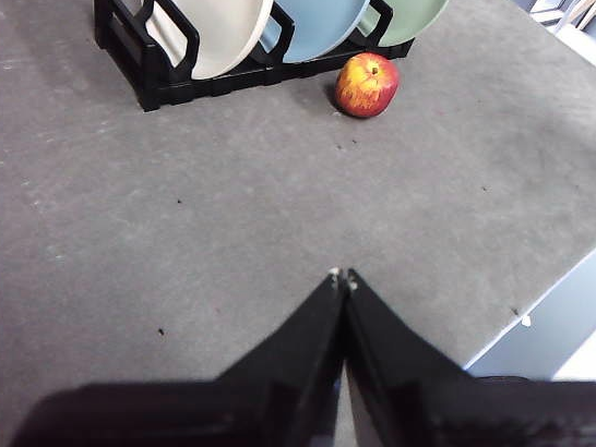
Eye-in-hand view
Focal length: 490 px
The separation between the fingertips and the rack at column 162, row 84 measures 43 cm.
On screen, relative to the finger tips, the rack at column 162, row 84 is higher.
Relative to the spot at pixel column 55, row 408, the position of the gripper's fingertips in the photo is higher.
